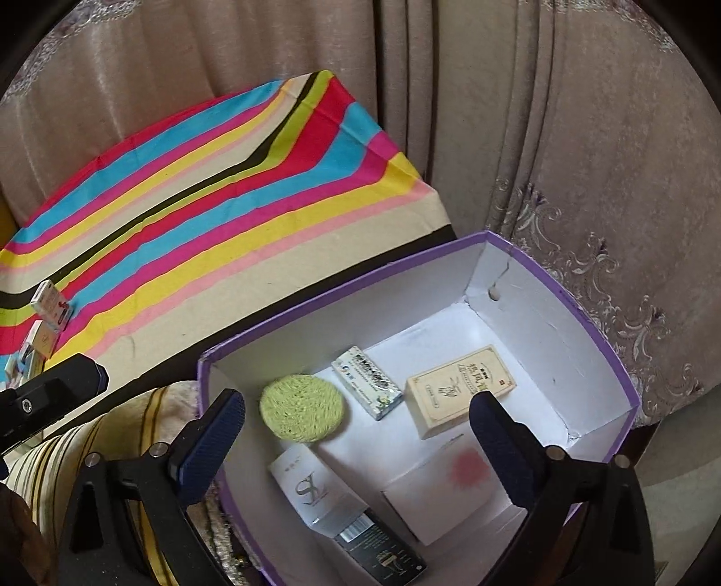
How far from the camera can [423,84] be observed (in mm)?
441

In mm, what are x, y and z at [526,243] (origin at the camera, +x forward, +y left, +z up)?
(769, -555, 218)

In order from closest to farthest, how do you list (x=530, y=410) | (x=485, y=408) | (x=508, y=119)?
(x=485, y=408) → (x=530, y=410) → (x=508, y=119)

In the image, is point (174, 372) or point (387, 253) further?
point (387, 253)

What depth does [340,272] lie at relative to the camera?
239 mm

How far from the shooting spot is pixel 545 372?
0.247m

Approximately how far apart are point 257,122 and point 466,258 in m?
0.488

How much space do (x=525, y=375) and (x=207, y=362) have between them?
12.62 inches

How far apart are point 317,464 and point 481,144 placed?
31.85 inches

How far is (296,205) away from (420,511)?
13.54 inches

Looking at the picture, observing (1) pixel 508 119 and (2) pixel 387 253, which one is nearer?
(2) pixel 387 253

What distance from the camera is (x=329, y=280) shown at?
0.234 meters

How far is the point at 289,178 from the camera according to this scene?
36.5 cm

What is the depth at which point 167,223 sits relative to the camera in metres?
0.334

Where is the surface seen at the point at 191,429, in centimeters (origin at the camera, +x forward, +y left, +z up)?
(7.6, 5.6, -4.0)

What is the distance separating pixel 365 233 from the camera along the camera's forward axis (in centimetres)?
27.2

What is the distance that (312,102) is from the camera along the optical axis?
34.1 centimetres

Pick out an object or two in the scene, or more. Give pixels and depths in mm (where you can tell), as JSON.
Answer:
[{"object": "white-and-black carton", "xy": [334, 510], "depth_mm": 162}, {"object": "purple box", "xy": [559, 292], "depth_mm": 210}, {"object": "curtain", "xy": [586, 135]}, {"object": "striped cloth", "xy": [225, 203], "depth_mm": 340}, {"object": "red blotch", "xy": [471, 467], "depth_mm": 197}]
